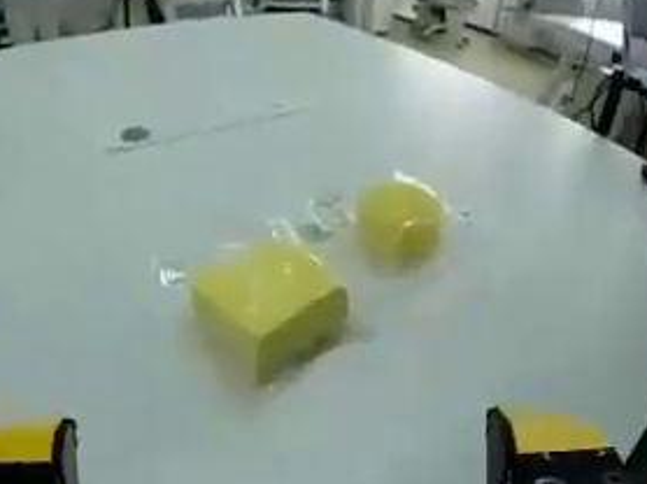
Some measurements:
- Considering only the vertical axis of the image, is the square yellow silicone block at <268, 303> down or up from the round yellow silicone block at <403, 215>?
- down
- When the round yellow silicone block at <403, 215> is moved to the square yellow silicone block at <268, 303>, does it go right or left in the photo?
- left
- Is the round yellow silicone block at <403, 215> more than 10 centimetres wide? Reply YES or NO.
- NO
